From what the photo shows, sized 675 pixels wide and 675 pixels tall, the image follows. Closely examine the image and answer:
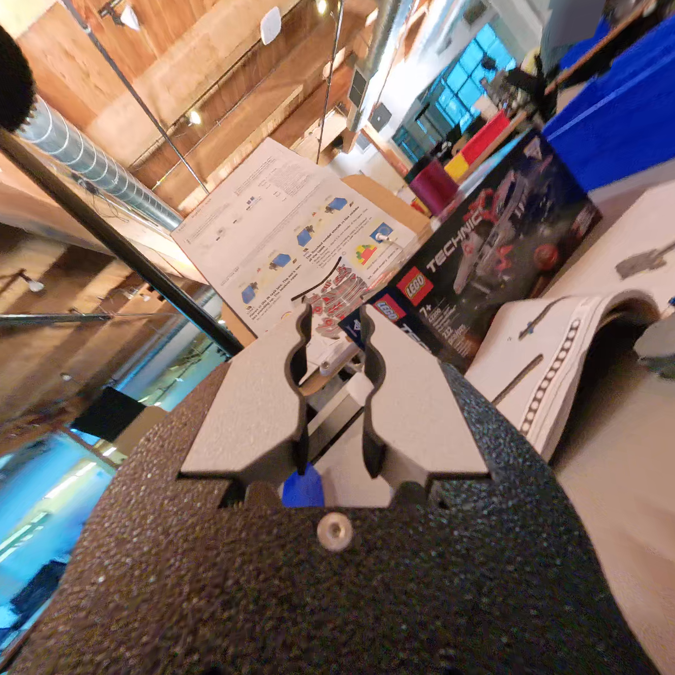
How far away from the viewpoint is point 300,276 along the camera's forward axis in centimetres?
45.4

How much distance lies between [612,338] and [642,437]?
8.7 cm

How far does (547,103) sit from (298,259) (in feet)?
12.60

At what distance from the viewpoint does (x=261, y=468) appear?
65mm

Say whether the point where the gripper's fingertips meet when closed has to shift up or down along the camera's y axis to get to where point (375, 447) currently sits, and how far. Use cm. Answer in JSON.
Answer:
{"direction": "down", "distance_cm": 4.2}

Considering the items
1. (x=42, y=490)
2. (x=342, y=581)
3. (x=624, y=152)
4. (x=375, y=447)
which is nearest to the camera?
(x=342, y=581)

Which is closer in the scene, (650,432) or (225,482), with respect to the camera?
(225,482)

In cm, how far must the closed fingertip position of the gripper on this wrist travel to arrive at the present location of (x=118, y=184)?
306.4

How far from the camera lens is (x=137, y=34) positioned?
7.800 ft

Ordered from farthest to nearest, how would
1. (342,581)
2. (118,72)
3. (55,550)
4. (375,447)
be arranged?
1. (55,550)
2. (118,72)
3. (375,447)
4. (342,581)

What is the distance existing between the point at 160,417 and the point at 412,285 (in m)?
1.85

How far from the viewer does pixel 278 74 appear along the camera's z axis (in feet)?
12.83

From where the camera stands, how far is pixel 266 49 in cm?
349.7

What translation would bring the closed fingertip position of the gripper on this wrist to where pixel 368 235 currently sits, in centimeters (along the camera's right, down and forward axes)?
(4.8, -14.7, 29.3)

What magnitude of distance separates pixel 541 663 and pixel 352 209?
0.49 m

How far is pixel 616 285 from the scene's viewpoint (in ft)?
0.80

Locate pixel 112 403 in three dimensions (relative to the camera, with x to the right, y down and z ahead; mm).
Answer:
(-1236, 360, 1557)

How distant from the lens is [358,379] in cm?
56.9

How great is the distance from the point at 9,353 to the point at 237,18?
16.056 feet

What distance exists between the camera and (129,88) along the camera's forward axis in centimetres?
205.4

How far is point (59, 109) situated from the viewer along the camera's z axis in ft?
7.66

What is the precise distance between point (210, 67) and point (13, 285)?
3.22m

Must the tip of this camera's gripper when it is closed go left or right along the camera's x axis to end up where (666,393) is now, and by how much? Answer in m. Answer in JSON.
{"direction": "right", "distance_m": 0.189}

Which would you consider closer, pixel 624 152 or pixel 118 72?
pixel 624 152

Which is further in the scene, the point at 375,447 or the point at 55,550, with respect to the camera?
the point at 55,550

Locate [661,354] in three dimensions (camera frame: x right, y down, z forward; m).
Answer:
(0.178, 0.009, 0.155)

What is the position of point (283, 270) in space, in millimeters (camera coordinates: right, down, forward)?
(-88, -109, 463)
